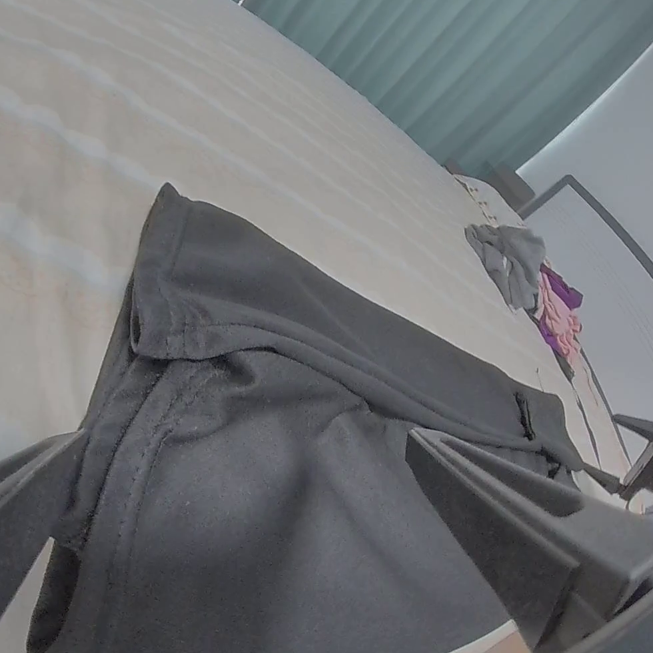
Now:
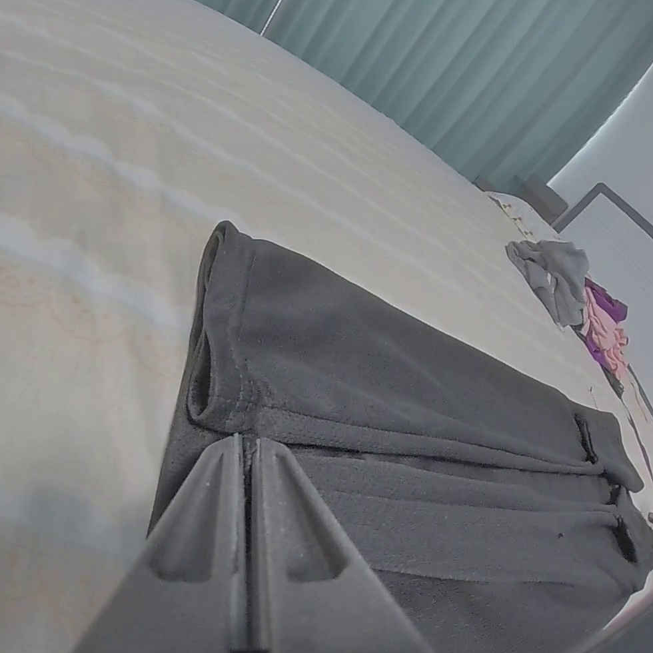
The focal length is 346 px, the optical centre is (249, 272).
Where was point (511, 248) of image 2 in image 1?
[470, 230]
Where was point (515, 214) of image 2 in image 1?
[481, 199]
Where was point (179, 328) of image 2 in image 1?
[110, 287]
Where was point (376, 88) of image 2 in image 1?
[352, 63]
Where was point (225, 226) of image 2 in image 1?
[166, 188]
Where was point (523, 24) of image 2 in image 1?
[506, 13]
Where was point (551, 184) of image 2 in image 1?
[520, 172]
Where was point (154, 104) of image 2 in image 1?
[111, 74]
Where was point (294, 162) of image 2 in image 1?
[248, 135]
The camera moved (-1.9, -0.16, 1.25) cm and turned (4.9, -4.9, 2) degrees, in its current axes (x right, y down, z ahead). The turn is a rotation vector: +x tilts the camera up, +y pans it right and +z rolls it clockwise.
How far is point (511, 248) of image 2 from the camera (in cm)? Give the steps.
Same point in image 1: (470, 230)
Lens distortion: too large to triangulate
Estimated depth ≈ 64.5 cm
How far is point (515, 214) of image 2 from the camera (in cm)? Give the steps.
Same point in image 1: (481, 199)
Lens distortion: too large to triangulate
Estimated depth ≈ 117.9 cm
